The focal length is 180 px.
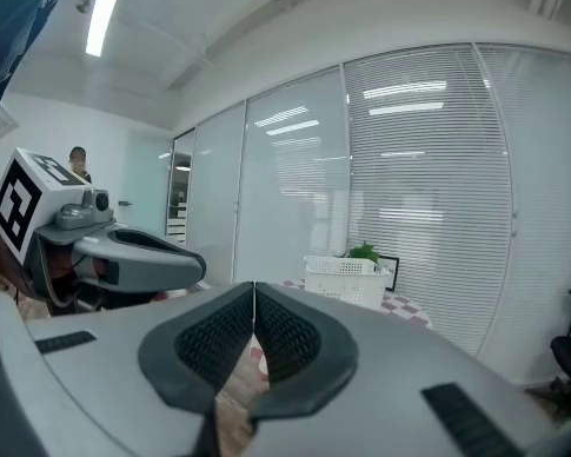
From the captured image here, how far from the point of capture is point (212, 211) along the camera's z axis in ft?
7.021

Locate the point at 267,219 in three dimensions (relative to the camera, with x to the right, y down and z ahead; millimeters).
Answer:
(-165, -81, 1676)

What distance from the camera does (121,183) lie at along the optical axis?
7.493 feet

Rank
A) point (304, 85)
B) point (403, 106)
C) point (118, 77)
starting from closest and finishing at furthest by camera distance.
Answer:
point (403, 106) < point (304, 85) < point (118, 77)

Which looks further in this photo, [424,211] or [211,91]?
[211,91]

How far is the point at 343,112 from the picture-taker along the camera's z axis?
47.80 inches

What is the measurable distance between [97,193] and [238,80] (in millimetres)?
2605

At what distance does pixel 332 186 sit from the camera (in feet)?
4.350

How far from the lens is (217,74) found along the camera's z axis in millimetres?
2076

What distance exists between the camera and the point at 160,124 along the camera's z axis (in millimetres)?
2630

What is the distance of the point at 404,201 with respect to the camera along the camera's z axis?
41.80 inches

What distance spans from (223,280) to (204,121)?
2365 millimetres

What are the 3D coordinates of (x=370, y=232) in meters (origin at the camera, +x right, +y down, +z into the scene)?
(0.577, 0.039, 1.191)

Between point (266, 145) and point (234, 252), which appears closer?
point (266, 145)

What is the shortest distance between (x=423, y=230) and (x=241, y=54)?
2.956 meters

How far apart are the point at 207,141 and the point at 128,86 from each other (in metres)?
2.289

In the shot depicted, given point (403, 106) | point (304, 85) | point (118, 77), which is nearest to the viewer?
point (403, 106)

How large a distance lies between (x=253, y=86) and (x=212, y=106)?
86.5cm

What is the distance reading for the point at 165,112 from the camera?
8.678 ft

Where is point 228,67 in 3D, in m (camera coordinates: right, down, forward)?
(-0.780, -2.387, 1.911)

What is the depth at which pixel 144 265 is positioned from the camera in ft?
0.365

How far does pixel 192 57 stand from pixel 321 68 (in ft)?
7.446

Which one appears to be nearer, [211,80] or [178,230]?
[211,80]
